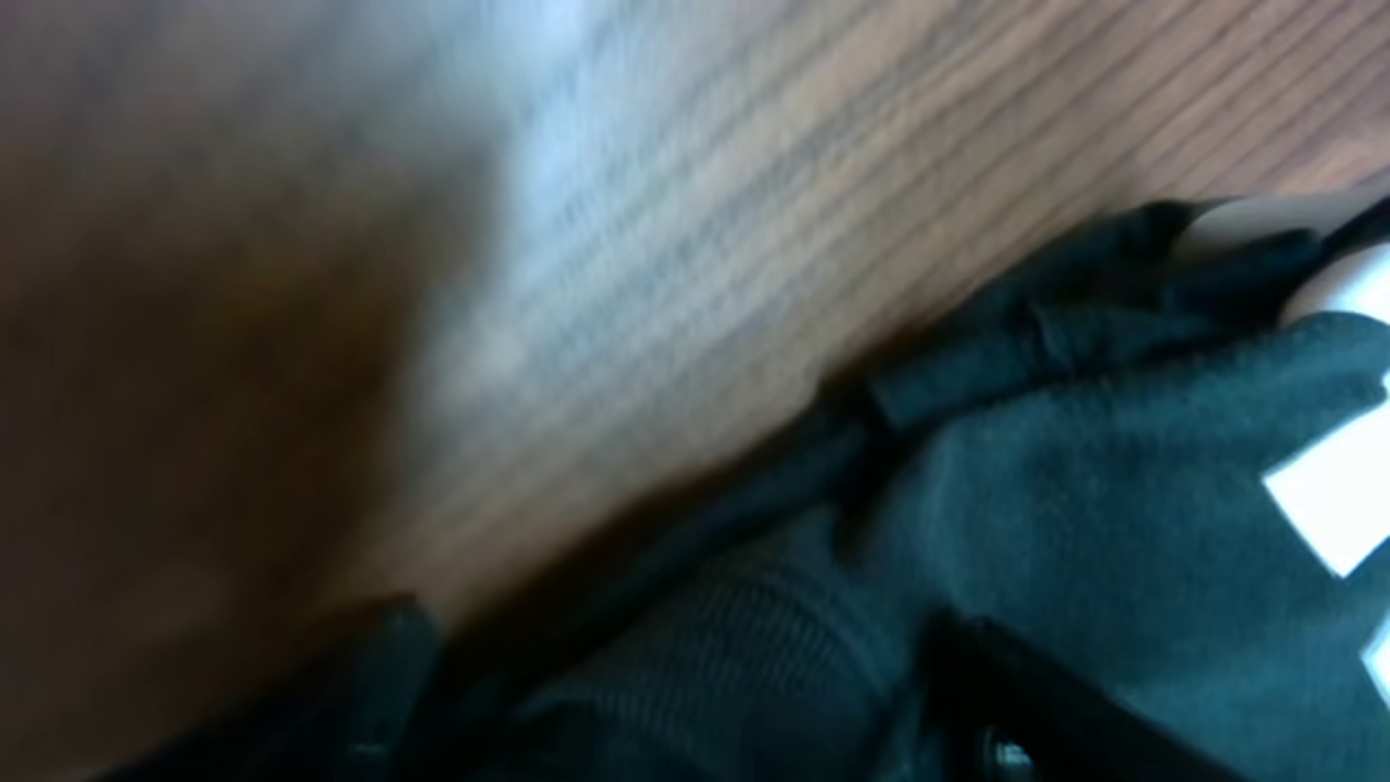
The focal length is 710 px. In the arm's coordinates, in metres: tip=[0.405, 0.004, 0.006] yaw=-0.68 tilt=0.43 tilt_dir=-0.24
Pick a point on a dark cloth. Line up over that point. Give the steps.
Dark cloth: at (1021, 487)
Where the gripper would land: (690, 642)
Error right in the image ≈ 0.040 m
Error up in the image ≈ 0.022 m
Image right, in the arm's axes = (cos(yaw), sin(yaw)) = (cos(-0.68), sin(-0.68)) = (0.778, -0.629)
Image up, in the arm's axes = (-sin(yaw), cos(yaw)) = (0.629, 0.778)
Move = error right × image right + error up × image up = 0.040 × (0.778, -0.629) + 0.022 × (0.629, 0.778) = (0.045, -0.008) m
New position = tip + move = (0.405, 0.004) + (0.045, -0.008) = (0.450, -0.004) m
Length of the move = √(0.045² + (-0.008)²) = 0.046 m
Already lined up (within 0.02 m)? 0.046 ≥ 0.02, so no
